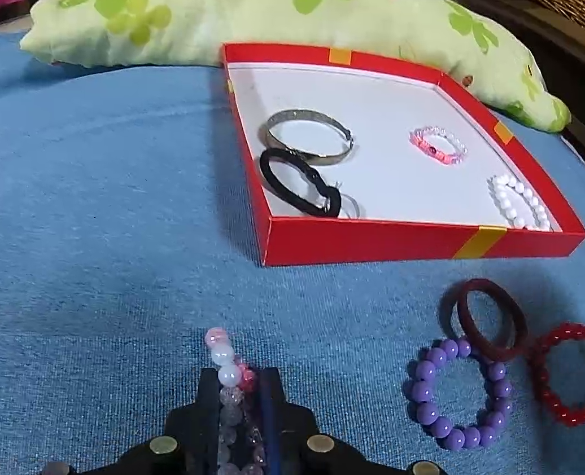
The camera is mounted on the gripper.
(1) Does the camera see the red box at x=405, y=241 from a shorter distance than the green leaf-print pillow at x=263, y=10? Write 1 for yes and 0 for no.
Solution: 1
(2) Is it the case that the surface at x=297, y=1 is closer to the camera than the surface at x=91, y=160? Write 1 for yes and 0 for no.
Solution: 0
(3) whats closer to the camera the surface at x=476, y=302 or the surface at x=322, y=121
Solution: The surface at x=476, y=302.
